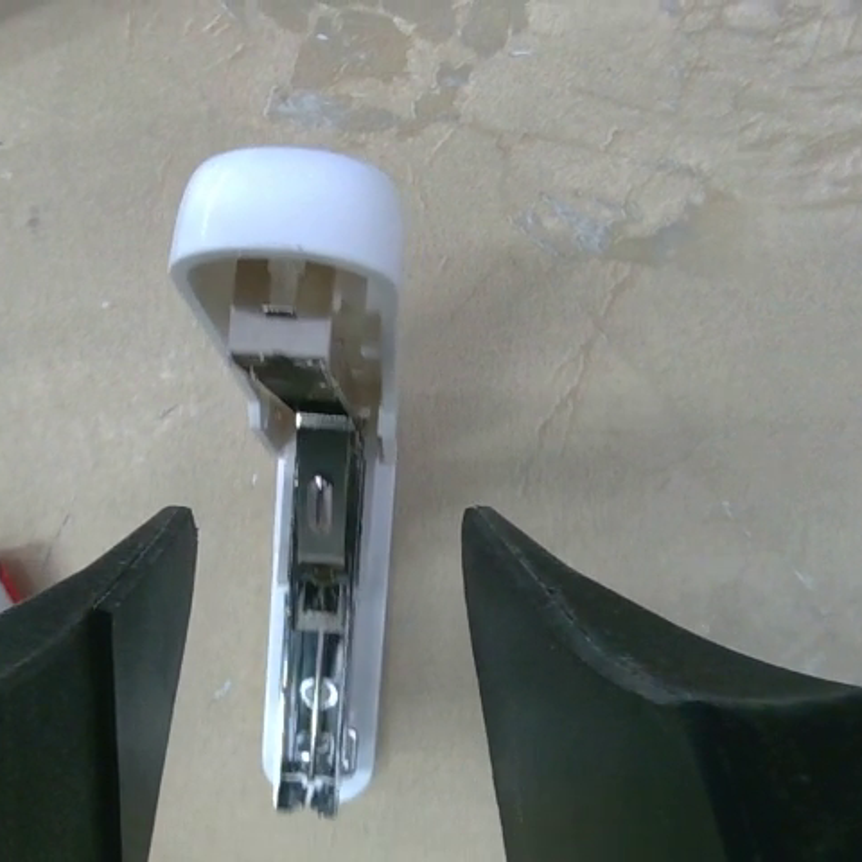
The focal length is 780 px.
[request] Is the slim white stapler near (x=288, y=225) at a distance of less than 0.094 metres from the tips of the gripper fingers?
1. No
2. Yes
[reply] 2
